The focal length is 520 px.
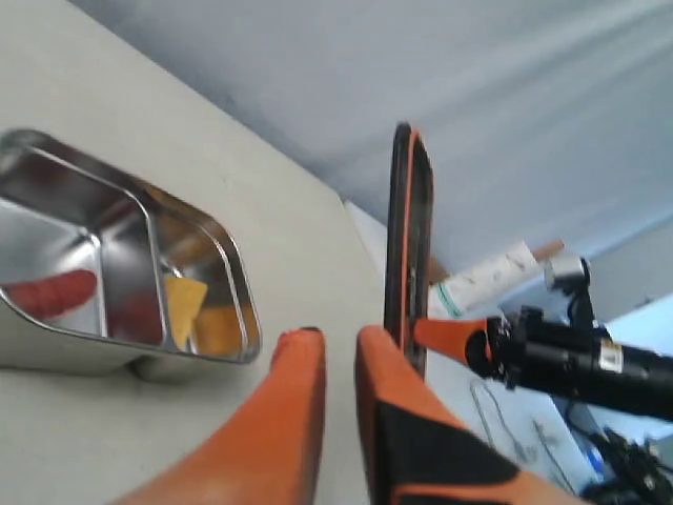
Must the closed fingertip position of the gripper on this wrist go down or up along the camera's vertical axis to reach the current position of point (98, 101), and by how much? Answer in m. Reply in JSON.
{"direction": "up", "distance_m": 0.163}

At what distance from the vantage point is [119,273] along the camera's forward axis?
0.396m

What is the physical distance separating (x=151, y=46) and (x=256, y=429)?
0.768 meters

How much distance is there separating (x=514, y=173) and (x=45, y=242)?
3.795 feet

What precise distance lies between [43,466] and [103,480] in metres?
0.039

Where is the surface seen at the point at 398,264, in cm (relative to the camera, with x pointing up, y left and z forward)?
(-2.5, -4.5, 36.8)

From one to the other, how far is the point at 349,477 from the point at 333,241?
46.3 cm

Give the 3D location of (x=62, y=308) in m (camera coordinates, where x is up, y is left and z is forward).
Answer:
(-0.052, 0.177, 0.339)

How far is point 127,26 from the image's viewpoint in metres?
0.707

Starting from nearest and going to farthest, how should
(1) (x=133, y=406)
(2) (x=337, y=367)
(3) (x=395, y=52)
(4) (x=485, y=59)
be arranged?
(1) (x=133, y=406)
(2) (x=337, y=367)
(3) (x=395, y=52)
(4) (x=485, y=59)

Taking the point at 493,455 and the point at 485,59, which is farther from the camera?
the point at 485,59

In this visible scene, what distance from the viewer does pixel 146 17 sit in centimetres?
70.4

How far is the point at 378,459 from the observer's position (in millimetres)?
71

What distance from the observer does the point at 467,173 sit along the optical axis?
4.083 feet

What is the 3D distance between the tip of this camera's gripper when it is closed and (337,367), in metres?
0.572

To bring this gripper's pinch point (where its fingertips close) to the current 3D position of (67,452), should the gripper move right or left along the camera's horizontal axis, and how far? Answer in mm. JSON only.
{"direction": "left", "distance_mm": 157}

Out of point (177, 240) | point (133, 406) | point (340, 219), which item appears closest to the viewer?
point (133, 406)

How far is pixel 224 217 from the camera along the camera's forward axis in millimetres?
634

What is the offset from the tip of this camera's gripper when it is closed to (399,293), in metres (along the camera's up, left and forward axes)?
(-0.013, -0.044, 0.245)

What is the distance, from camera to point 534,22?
36.70 inches

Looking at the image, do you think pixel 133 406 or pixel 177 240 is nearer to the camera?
pixel 133 406

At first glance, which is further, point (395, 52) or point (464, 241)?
point (464, 241)

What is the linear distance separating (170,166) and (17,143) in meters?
0.275

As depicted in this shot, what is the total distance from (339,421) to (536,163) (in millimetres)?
950

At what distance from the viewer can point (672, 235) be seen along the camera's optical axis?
6.758ft

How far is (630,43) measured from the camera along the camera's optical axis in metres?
1.062

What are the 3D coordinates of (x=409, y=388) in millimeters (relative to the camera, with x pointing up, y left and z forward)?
(-27, -13, 88)
